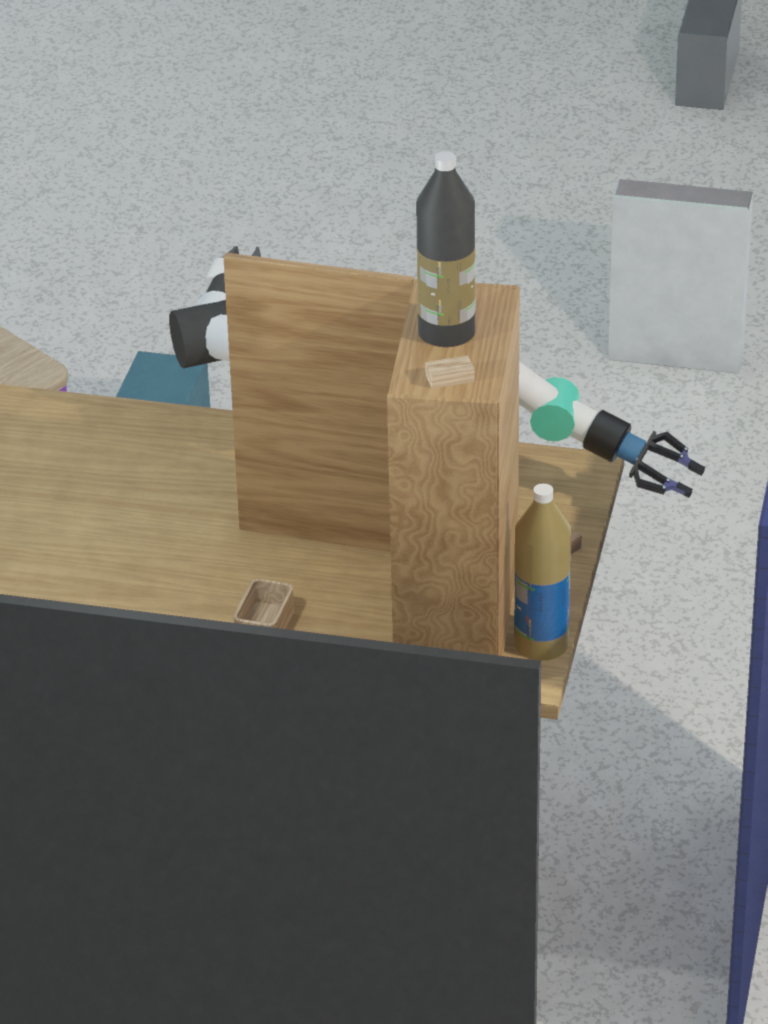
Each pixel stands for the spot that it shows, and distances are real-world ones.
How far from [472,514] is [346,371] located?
1.346ft

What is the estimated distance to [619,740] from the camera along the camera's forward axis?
20.186 feet

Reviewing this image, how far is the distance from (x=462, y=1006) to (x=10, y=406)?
139.0 centimetres

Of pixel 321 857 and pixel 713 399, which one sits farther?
pixel 713 399

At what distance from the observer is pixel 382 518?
5.341m

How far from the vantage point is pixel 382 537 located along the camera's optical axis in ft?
17.602

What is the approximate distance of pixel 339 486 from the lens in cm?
532.3

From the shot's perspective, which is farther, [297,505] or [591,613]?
[591,613]

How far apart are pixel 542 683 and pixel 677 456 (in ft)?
1.638

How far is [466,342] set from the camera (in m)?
4.897

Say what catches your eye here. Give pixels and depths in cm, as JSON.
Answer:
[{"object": "tray", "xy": [266, 604], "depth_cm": 527.3}, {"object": "bottle", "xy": [445, 257], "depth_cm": 479.0}]

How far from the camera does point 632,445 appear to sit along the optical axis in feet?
17.559

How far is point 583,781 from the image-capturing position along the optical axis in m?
6.062

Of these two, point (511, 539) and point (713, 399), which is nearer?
point (511, 539)

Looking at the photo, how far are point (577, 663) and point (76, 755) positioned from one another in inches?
62.37

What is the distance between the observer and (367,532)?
536.7cm

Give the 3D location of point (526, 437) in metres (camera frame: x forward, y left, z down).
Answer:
(6.942, -0.308, -0.161)

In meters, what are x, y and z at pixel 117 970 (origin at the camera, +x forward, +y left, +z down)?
(5.289, 0.439, 0.756)
